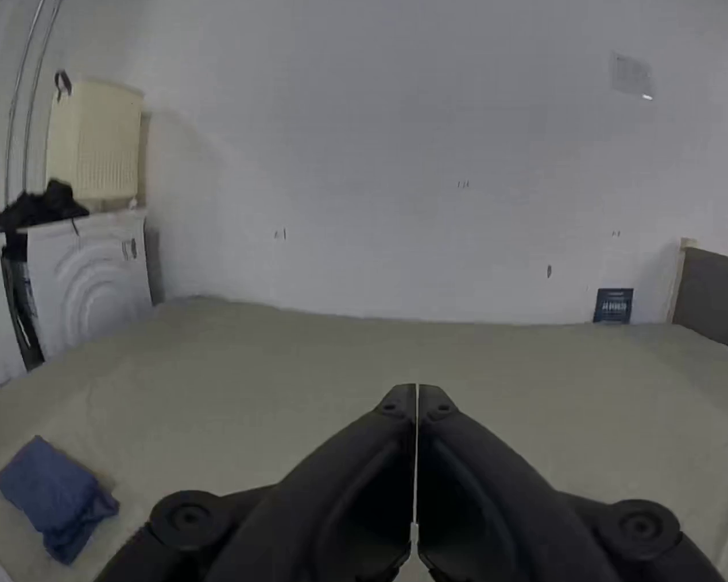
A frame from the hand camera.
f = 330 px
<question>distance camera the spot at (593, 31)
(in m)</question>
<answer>0.720 metres.</answer>
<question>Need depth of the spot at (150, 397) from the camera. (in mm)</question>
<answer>597 millimetres.</answer>
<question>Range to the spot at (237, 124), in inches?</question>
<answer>42.4 inches.</answer>
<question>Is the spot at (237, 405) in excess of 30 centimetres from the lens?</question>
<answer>Yes.</answer>
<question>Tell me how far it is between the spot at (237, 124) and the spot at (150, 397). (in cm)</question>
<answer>97.3 centimetres.</answer>
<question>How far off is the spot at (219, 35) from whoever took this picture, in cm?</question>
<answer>98.6 centimetres.</answer>
